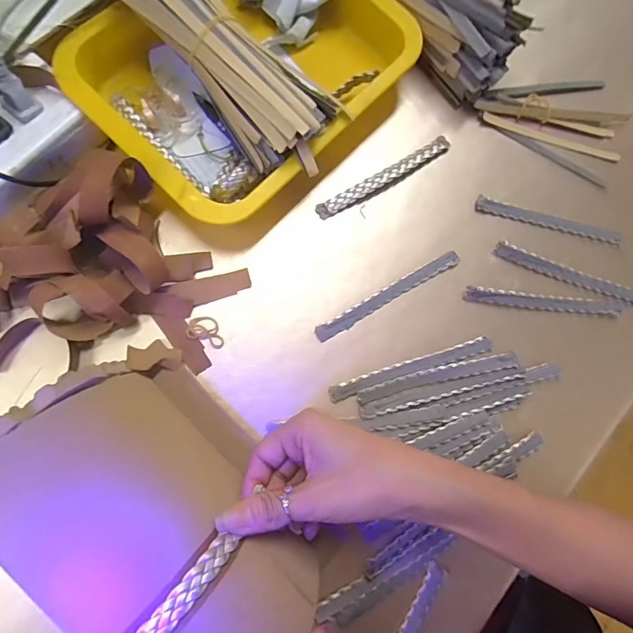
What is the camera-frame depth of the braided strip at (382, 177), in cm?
37.2
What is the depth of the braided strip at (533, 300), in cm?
36.6
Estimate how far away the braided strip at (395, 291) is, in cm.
35.6
